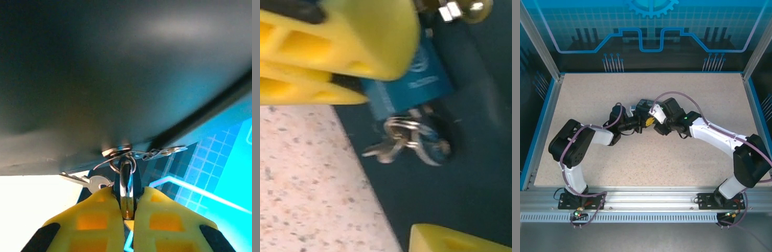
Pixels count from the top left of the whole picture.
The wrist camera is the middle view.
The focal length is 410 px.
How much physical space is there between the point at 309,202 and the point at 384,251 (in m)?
0.047

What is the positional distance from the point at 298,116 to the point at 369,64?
134 millimetres

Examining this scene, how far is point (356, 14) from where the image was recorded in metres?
0.075

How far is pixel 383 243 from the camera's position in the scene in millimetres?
223

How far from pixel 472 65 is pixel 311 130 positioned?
0.404 ft

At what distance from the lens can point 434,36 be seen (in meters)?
0.116

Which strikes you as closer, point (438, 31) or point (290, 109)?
point (438, 31)

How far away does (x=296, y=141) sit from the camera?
21.3 cm

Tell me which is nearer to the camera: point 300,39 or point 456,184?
point 300,39

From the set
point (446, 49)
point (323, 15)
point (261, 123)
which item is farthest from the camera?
point (261, 123)

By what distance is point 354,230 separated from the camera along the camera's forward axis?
0.716 feet

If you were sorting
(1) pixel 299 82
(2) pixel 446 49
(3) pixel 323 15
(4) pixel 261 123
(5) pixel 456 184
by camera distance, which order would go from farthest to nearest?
1. (4) pixel 261 123
2. (5) pixel 456 184
3. (2) pixel 446 49
4. (1) pixel 299 82
5. (3) pixel 323 15

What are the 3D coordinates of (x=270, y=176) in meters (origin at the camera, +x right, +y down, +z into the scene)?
(-0.059, 0.026, 0.208)

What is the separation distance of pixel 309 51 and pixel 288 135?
0.446 ft

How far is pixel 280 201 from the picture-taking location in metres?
0.208

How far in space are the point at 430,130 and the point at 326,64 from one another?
0.128ft

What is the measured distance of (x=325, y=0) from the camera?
0.222ft

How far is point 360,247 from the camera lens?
0.219 m

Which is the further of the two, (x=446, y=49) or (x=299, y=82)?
(x=446, y=49)

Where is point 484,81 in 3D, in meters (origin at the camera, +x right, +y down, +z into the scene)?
(0.025, -0.012, 0.111)

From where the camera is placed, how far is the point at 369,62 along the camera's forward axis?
8.7 centimetres

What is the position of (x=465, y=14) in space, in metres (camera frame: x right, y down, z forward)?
(0.020, -0.028, 0.105)

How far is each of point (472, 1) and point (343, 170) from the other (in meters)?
0.137
